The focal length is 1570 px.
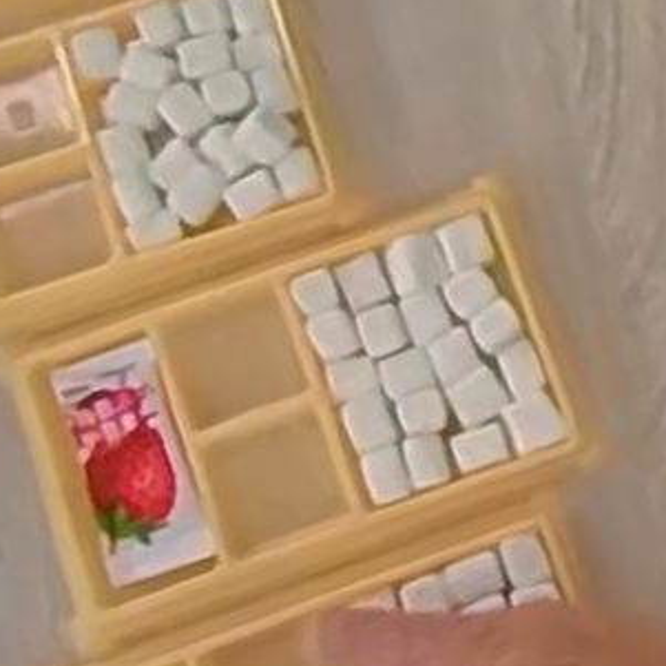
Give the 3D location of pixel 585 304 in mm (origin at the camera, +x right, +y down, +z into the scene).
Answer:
(64, -7, 396)

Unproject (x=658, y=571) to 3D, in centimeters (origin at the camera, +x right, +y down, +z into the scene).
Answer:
(7.9, 5.8, 38.4)

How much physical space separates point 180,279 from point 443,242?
68mm

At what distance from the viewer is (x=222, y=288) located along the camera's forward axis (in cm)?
40.1

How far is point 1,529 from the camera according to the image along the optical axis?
0.42 metres

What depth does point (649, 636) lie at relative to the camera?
0.35 m

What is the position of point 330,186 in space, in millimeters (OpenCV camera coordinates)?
(-1, -37, 401)

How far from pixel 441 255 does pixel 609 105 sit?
61mm

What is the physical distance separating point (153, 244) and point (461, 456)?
0.10 meters

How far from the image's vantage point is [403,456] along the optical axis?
390 mm

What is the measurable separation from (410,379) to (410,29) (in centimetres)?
9.2

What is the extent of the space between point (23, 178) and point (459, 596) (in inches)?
6.06

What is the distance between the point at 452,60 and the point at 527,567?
0.429 ft

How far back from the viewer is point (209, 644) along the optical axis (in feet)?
1.28

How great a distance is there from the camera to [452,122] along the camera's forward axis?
0.40m

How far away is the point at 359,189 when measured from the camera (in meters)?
0.40

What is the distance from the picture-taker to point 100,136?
407mm

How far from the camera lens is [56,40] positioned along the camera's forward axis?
413 millimetres
